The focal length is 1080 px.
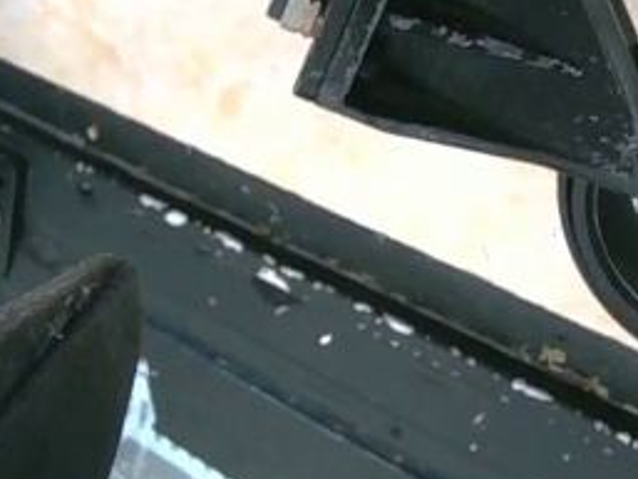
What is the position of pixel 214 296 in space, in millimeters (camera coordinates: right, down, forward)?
(-46, 25, 517)

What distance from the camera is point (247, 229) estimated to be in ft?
1.642

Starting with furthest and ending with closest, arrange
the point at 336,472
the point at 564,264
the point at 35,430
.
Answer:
the point at 336,472 → the point at 564,264 → the point at 35,430

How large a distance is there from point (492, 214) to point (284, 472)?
0.558 ft

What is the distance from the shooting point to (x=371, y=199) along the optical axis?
452 mm

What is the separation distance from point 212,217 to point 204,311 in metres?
0.046

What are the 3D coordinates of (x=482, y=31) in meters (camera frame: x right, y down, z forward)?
(0.034, -0.043, 0.218)

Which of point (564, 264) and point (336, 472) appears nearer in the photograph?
point (564, 264)

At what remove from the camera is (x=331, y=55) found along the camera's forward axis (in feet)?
0.695

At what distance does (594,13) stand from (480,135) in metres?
0.035

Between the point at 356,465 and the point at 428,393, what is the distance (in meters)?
0.052

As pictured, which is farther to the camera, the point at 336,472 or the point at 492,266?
the point at 336,472

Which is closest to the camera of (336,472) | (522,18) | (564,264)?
(522,18)

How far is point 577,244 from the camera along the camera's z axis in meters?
0.268

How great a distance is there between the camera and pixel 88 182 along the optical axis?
54.8 centimetres

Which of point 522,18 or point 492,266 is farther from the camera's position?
point 492,266

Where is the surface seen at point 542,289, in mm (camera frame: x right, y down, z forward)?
(87, 19, 415)

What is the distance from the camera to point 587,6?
0.691 ft

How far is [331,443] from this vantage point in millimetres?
492

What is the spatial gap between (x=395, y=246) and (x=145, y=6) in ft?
0.534

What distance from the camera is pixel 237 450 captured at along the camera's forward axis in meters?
0.528

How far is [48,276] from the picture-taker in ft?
1.906

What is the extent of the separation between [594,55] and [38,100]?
39.8 centimetres
